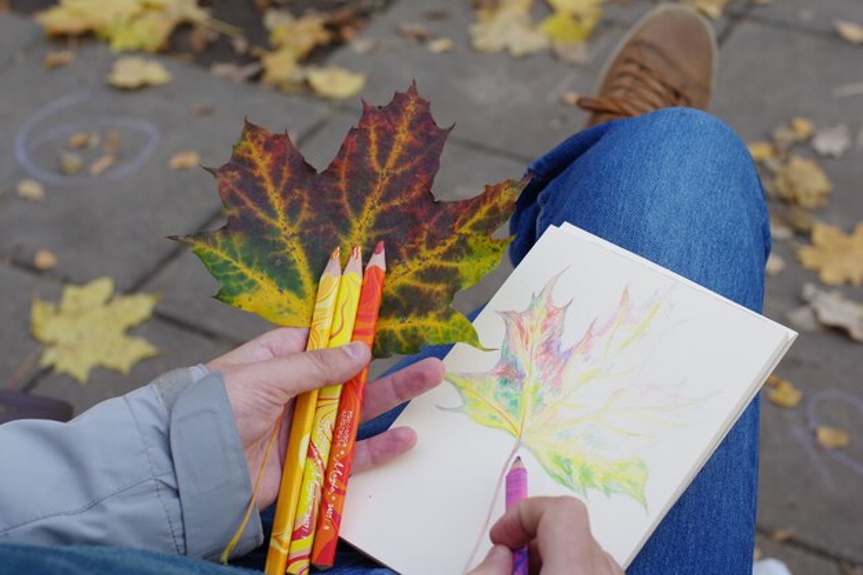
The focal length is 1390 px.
How far from the camera would you say the colored pencil at (348, 421) is? Use a full sentence. In camera coordinates, the colored pencil at (348, 421) has a depth of 69.9 centimeters.
How far from the camera would you say the point at (411, 117) is? Use a full sentence. In camera coordinates, the point at (411, 117) has a depth of 71.8 centimeters.
How far from the camera would you say the green and red leaf at (354, 215) is? Use a full sentence. In camera coordinates, the green and red leaf at (354, 215) has a depth of 72.5 centimeters.
How far from the camera would you say the jacket cuff at (210, 469) is? Use a full sentence. In camera coordinates, the jacket cuff at (210, 469) has a depth of 66.8 centimeters.
